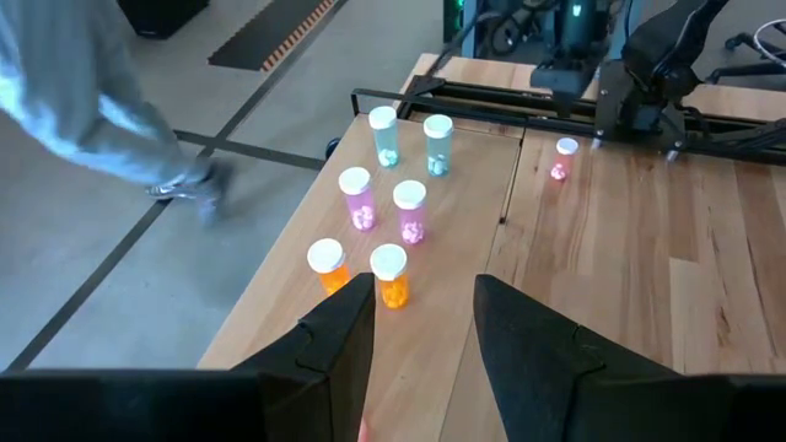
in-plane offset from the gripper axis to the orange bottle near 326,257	62 millimetres left, 67 millimetres down
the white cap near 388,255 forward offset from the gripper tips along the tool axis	165 millimetres
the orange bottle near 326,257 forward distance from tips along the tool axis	170 millimetres
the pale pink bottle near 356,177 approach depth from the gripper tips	235 millimetres
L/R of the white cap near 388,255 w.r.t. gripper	Left
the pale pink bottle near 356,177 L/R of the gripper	Left
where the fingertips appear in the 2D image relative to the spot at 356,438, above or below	Above
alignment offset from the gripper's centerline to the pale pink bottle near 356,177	44 millimetres left, 23 millimetres down
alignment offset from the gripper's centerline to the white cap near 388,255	16 millimetres left, 64 millimetres down
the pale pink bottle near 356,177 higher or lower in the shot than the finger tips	Higher
